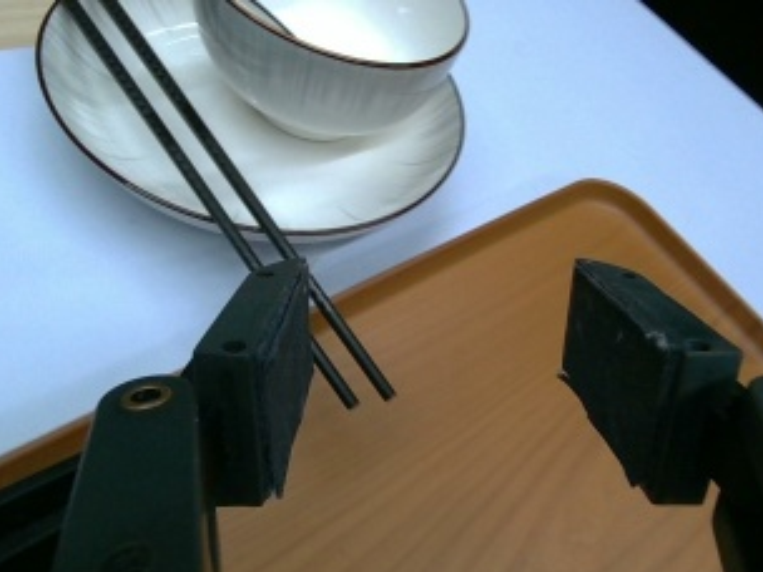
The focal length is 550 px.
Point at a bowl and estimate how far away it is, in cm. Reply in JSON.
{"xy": [337, 58], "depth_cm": 18.8}
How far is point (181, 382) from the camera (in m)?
0.074
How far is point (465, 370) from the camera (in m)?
0.221
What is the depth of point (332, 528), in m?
0.175
